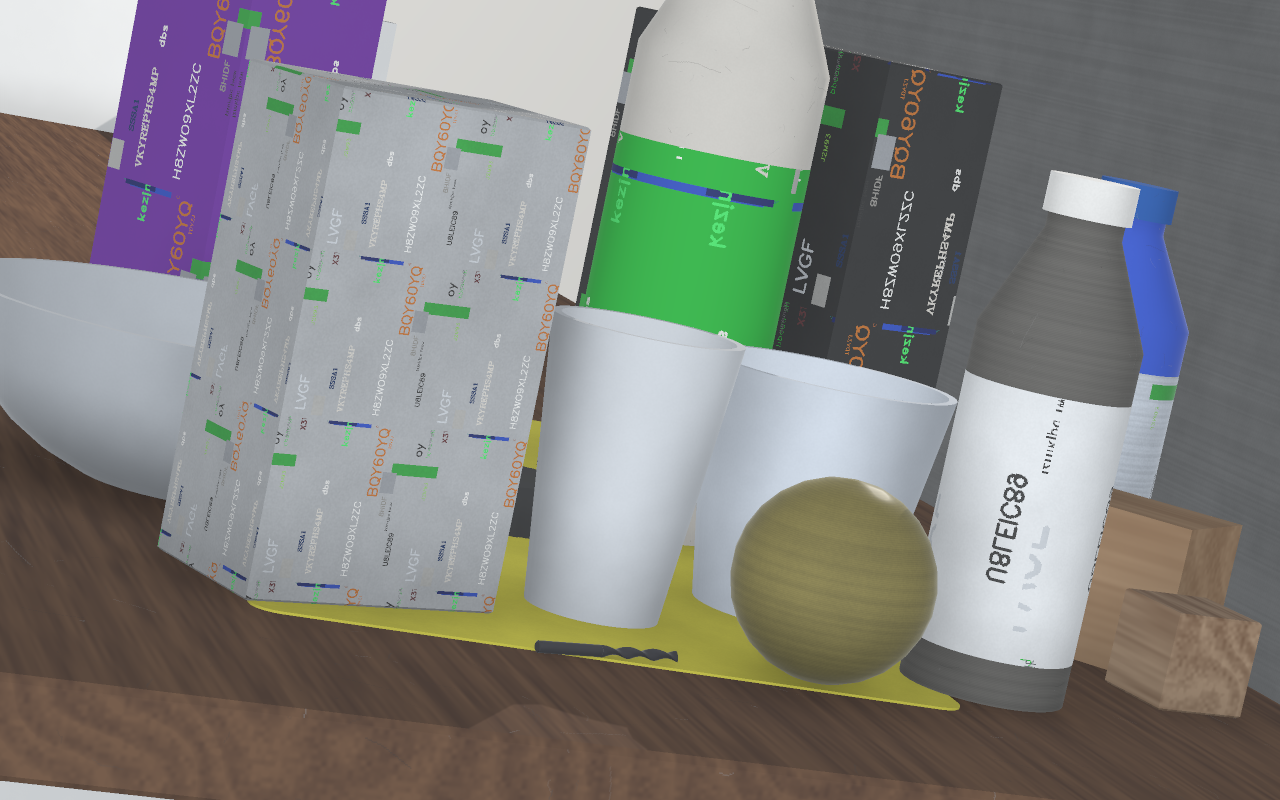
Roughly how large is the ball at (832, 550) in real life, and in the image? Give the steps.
Real size ≈ 6.6 cm
Edges: (829, 477), (838, 684)
Size in pixels = √((838 − 829)² + (684 − 477)²) = 207 px
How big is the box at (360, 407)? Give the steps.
Real size ≈ 16.2 cm
Edges: (324, 603), (421, 88)
Size in pixels = √((421 − 324)² + (603 − 88)²) = 524 px
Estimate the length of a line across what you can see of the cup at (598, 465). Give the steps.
Real size ≈ 5.5 cm
Edges: (538, 453), (701, 486)
Size in pixels = √((701 − 538)² + (486 − 453)²) = 166 px
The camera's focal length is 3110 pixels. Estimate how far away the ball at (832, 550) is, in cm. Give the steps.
Distance = focal length × real size / size in pixels = 3110 × 6.6 / 207 = 99.2 cm
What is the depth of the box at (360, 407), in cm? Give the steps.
Distance = focal length × real size / size in pixels = 3110 × 16.2 / 524 = 96.1 cm
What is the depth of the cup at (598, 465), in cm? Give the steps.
Distance = focal length × real size / size in pixels = 3110 × 5.5 / 166 = 103.0 cm
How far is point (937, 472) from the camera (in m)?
2.168
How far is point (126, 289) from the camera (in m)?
1.184
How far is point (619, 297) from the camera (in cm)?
119.1
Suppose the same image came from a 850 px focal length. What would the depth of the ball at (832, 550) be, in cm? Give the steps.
Distance = focal length × real size / size in pixels = 850 × 6.6 / 207 = 27.1 cm
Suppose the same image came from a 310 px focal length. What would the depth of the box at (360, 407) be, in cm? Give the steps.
Distance = focal length × real size / size in pixels = 310 × 16.2 / 524 = 9.6 cm
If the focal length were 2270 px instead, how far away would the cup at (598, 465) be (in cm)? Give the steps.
Distance = focal length × real size / size in pixels = 2270 × 5.5 / 166 = 75.2 cm
